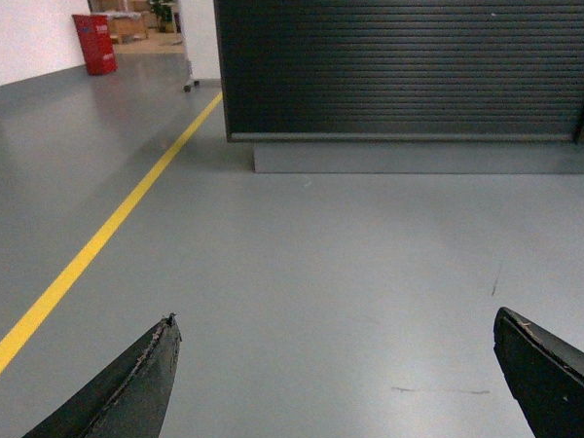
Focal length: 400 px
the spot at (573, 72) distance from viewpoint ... 1370 mm.
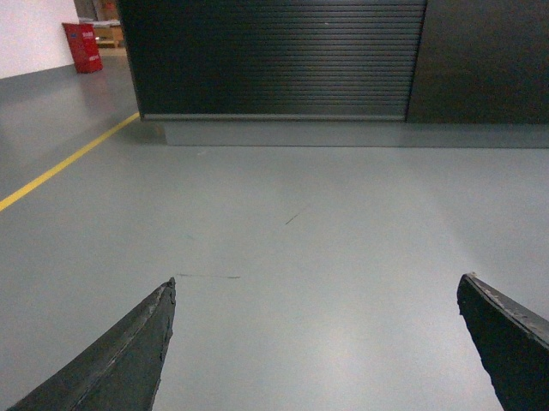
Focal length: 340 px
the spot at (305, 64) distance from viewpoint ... 1586 mm.
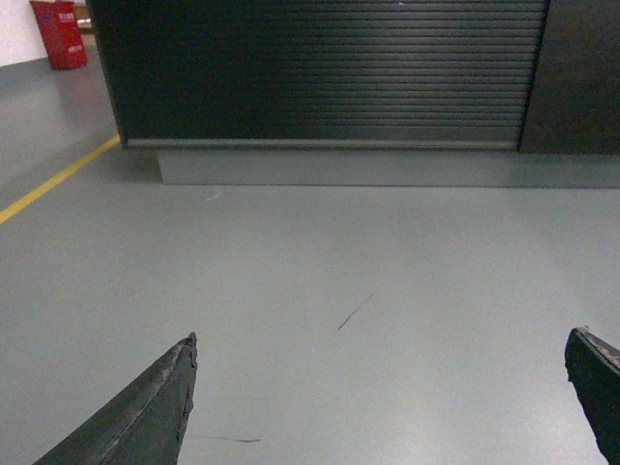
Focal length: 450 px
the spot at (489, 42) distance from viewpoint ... 1322 mm.
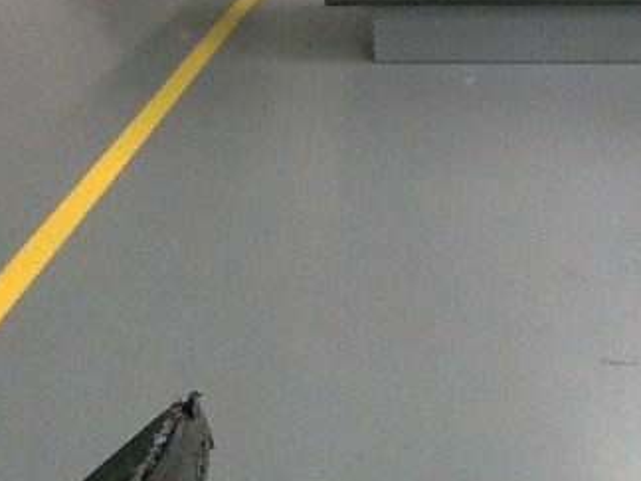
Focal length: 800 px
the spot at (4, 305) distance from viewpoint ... 1143 mm.
